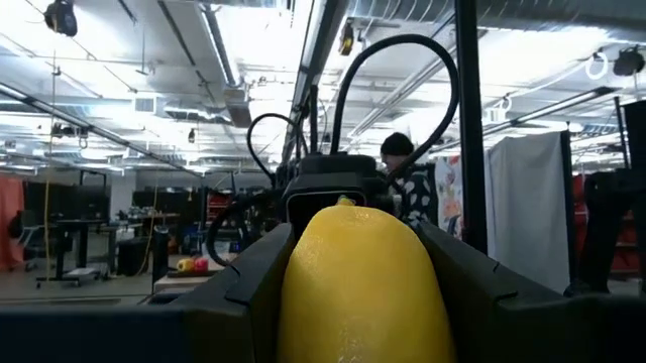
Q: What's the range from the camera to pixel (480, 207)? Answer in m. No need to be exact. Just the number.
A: 0.7
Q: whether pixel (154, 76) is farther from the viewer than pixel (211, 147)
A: No.
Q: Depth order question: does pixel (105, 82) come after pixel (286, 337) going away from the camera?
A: Yes.
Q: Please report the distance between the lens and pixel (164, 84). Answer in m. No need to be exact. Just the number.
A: 4.7
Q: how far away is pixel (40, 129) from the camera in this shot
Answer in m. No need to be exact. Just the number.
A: 5.2
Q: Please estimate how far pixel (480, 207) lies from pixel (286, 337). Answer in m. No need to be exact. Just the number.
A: 0.7
